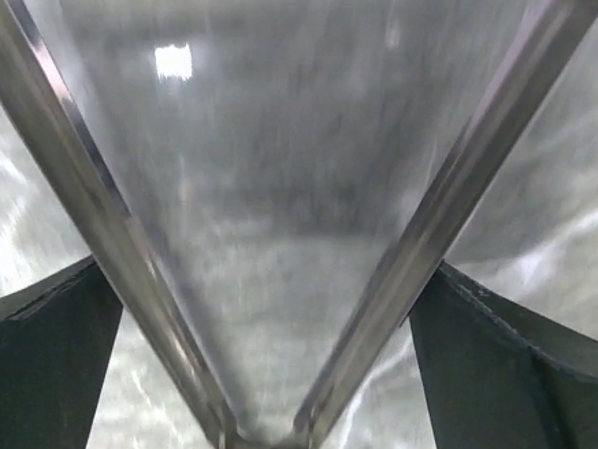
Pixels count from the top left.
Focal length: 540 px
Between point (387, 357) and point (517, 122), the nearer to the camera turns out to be point (517, 122).
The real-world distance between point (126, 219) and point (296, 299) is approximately fifty-five millimetres.
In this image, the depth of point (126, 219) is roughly one hundred forty-one millimetres.
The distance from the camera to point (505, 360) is eighty-five millimetres.
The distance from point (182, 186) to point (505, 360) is eighty-six millimetres.
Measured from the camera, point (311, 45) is one hundred thirteen millimetres away.
